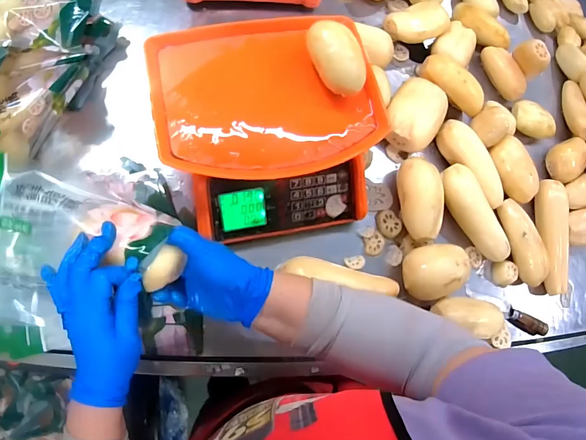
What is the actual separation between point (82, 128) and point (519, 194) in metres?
0.716

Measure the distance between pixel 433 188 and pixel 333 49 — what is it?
0.771 feet

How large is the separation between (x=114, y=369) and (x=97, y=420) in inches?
2.20

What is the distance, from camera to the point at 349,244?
1.863 ft

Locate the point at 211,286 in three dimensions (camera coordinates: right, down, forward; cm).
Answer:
(-8.3, 6.7, 38.9)

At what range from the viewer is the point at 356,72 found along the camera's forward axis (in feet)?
1.437

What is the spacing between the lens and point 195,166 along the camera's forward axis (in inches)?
17.04

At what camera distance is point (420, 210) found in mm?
527

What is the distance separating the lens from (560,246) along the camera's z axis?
1.863 ft

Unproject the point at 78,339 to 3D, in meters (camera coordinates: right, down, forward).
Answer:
(-0.190, 0.105, 0.299)

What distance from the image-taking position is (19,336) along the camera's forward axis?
0.415 m

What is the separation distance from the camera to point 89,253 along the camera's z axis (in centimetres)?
31.6

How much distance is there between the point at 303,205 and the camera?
519 mm

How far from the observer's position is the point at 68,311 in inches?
11.99

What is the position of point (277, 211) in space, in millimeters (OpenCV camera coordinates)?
(-21, -11, 509)
